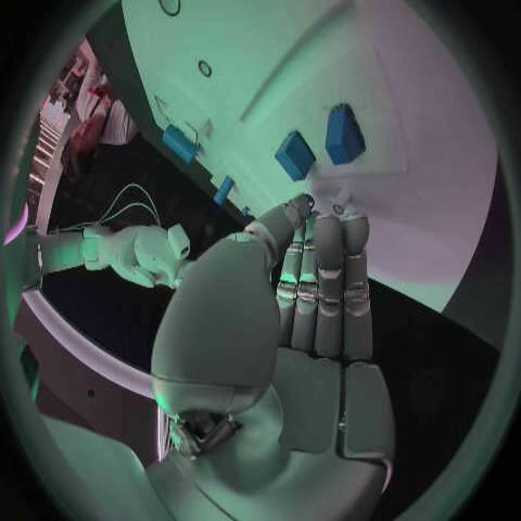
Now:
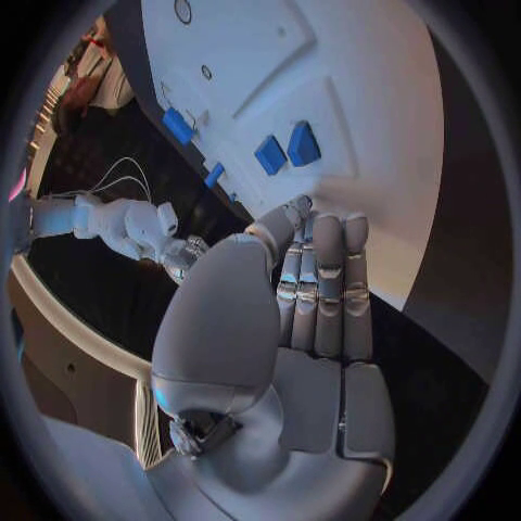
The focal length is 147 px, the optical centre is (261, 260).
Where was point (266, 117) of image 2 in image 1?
[286, 109]
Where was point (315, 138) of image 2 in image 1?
[358, 125]
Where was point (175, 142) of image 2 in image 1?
[179, 164]
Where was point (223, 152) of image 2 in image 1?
[231, 164]
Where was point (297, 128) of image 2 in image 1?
[335, 115]
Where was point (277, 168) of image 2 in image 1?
[306, 170]
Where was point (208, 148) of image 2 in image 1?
[215, 162]
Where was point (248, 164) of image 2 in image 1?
[262, 173]
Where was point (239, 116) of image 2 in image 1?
[249, 116]
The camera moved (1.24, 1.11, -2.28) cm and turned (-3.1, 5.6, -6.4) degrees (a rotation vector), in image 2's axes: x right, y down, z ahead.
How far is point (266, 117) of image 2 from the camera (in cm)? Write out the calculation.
Same point in image 1: (286, 109)
Lens distortion: too large to triangulate
Estimated depth: about 8.9 cm
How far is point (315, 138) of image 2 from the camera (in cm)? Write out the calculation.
Same point in image 1: (358, 125)
Lens distortion: too large to triangulate
Estimated depth: about 7.3 cm
